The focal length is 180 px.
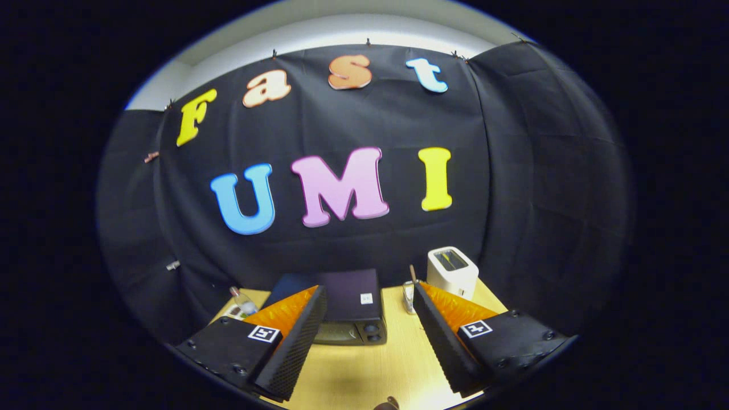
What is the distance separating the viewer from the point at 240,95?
1.932ft

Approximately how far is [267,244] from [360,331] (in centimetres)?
63.1

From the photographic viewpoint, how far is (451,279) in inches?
18.46

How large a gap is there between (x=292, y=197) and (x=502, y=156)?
3.486 ft

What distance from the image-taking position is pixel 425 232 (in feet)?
2.696

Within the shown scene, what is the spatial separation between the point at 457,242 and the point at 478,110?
836mm

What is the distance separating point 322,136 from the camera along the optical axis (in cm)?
70.2

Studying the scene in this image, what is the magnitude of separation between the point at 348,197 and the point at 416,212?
30.6 centimetres

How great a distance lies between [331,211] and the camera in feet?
2.486

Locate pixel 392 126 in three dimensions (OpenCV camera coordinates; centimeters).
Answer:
(9.9, -40.4, 71.9)

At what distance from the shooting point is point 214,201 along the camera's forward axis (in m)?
0.678

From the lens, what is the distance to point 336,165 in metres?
0.732

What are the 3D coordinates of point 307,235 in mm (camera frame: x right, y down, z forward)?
(-274, 139, 772)

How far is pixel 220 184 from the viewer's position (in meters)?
0.669
